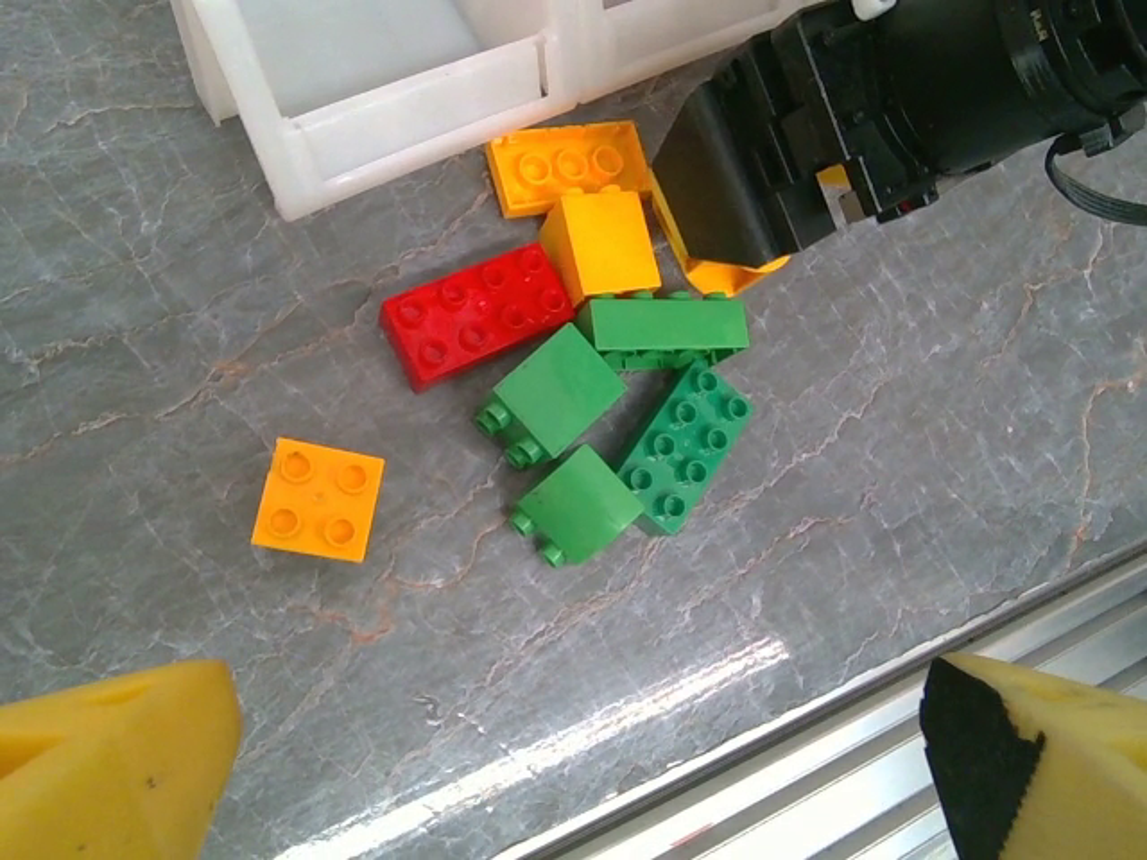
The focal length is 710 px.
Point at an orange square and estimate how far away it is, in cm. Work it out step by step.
Location: (319, 493)
Opposite edges: (264, 490), (374, 513)
Size in the image = √((374 - 264)² + (513 - 490)²) = 112 px
Real size ≈ 3.2 cm
Distance from the camera = focal length · real size / size in the image = 710 · 3.2 / 112 = 20.3 cm
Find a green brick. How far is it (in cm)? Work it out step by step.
Location: (534, 412)
Opposite edges: (502, 443), (599, 356)
Size in the image = √((599 - 502)² + (443 - 356)²) = 130 px
Real size ≈ 4.7 cm
Distance from the camera = focal length · real size / size in the image = 710 · 4.7 / 130 = 25.7 cm
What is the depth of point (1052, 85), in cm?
17.2
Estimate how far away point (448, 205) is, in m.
0.274
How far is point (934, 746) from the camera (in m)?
0.090
